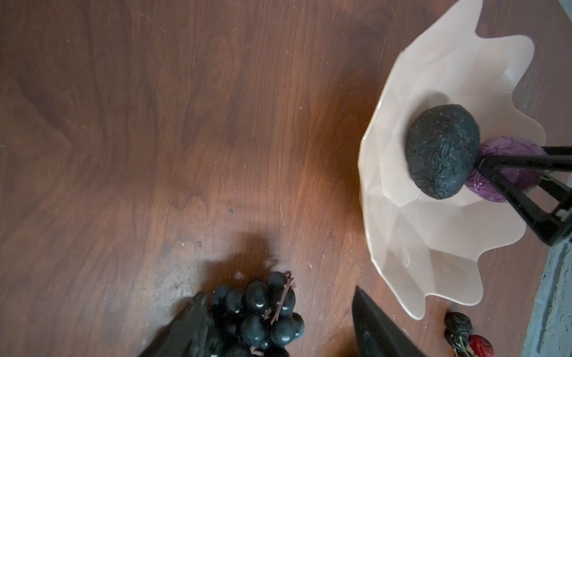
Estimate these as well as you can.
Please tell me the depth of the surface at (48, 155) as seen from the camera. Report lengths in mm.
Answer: It's about 121 mm away.
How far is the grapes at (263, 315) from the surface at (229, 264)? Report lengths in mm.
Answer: Roughly 51 mm.
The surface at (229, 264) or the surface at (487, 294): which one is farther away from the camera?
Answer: The surface at (487, 294) sits farther back.
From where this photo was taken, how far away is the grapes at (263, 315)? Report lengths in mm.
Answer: The depth is 138 mm.
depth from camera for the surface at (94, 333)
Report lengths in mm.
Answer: 141 mm, roughly.
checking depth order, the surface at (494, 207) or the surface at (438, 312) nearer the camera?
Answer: The surface at (494, 207) is closer.
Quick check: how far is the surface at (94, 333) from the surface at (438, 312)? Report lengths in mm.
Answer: I get 419 mm.
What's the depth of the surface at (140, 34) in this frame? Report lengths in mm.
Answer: The surface at (140, 34) sits about 130 mm away.
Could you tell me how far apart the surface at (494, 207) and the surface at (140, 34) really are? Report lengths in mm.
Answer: Around 378 mm.
